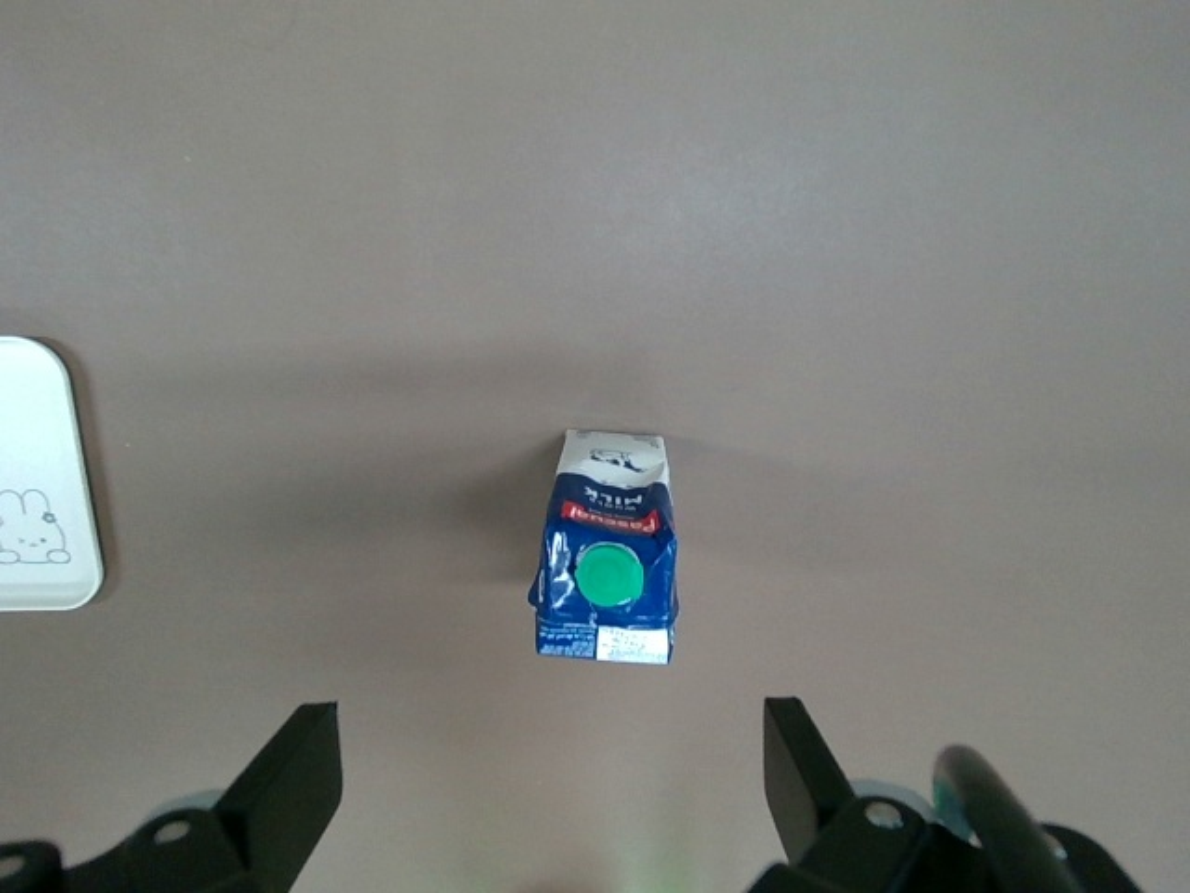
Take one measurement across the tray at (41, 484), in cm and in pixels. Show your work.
Real size ≈ 21.3 cm
Edge pixels: (52, 350), (52, 611)
Size in pixels = 611 − 350 = 261 px
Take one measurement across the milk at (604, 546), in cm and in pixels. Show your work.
Real size ≈ 7.1 cm
Edge pixels: (541, 542), (675, 551)
Size in pixels = √((675 − 541)² + (551 − 542)²) = 134 px
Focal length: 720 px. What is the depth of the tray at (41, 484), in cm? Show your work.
Distance = focal length × real size / size in pixels = 720 × 21.3 / 261 = 58.8 cm
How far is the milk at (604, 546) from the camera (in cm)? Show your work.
Distance = focal length × real size / size in pixels = 720 × 7.1 / 134 = 38.1 cm
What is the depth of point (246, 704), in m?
0.613
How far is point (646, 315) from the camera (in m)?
0.536
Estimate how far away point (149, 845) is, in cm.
10.0
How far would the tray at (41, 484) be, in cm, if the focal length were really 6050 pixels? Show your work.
Distance = focal length × real size / size in pixels = 6050 × 21.3 / 261 = 493.7 cm
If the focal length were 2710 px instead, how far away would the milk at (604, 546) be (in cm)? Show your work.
Distance = focal length × real size / size in pixels = 2710 × 7.1 / 134 = 143.6 cm
